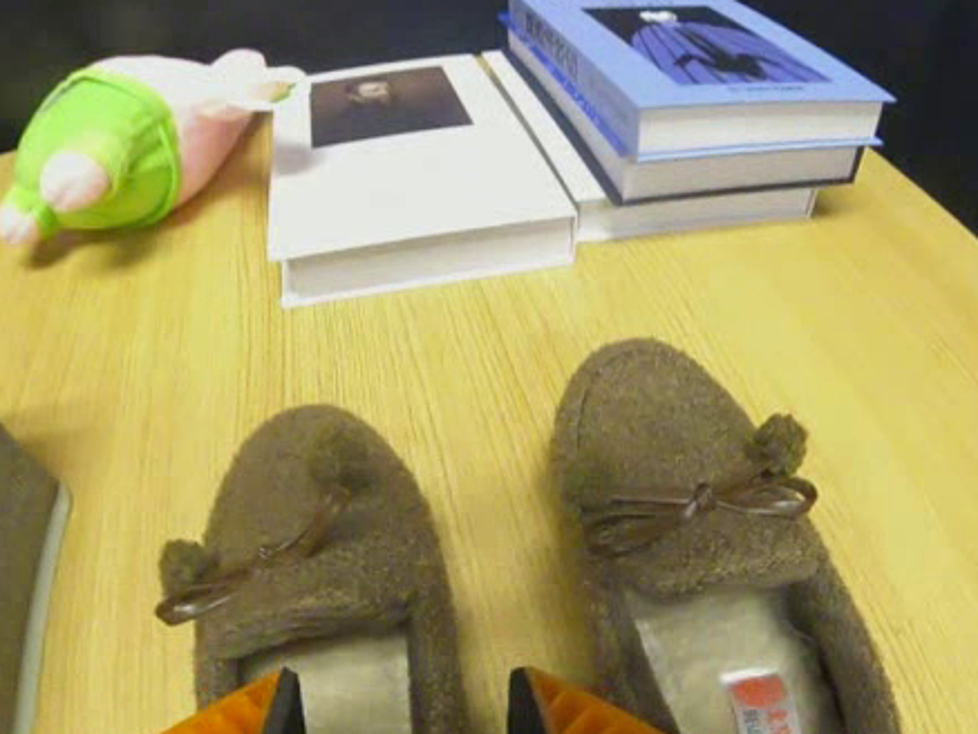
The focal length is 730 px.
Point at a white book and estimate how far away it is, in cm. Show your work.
Location: (412, 180)
Edge pixels: (268, 196), (540, 153)
Size in pixels = sqrt((540 - 268)**2 + (196 - 153)**2) = 275 px
Actual size ~ 16.1 cm
Depth = focal length * actual size / size in pixels = 730 * 16.1 / 275 = 42.7 cm
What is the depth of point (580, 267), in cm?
39.0
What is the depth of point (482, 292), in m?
0.380
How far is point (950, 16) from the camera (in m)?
0.593
